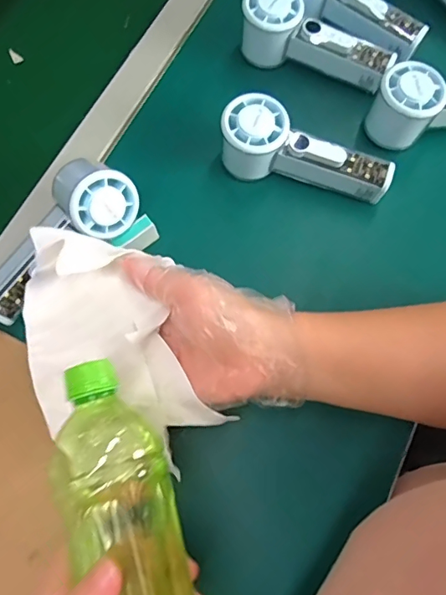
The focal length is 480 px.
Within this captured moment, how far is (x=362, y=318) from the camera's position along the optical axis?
34.0 cm

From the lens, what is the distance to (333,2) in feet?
1.50

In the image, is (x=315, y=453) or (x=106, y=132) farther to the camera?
(x=106, y=132)

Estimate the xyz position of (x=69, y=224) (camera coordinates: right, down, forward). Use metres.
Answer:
(-0.123, -0.059, 0.388)

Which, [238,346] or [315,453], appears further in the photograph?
[315,453]

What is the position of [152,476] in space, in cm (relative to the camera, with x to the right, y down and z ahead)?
(-4.0, 10.3, 28.6)

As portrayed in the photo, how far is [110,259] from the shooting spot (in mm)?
327

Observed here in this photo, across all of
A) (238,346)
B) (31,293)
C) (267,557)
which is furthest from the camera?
(267,557)

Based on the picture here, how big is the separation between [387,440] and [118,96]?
40.6 cm

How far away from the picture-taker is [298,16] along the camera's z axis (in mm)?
430

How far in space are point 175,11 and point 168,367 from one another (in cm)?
39.7

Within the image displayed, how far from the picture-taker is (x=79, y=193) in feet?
1.24

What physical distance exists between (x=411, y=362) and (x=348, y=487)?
13.6cm

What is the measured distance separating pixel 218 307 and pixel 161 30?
0.36 metres

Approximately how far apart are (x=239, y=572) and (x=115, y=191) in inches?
12.16

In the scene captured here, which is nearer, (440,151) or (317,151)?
(317,151)

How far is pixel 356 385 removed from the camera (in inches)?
12.93

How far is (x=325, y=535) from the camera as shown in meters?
0.39

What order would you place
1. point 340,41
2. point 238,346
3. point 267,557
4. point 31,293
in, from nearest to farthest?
point 238,346, point 31,293, point 267,557, point 340,41

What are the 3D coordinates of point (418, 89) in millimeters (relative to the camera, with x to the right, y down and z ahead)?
(164, -174, 395)

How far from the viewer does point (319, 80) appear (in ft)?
1.57

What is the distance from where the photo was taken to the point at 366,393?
331mm

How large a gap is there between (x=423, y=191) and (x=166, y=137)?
256 millimetres
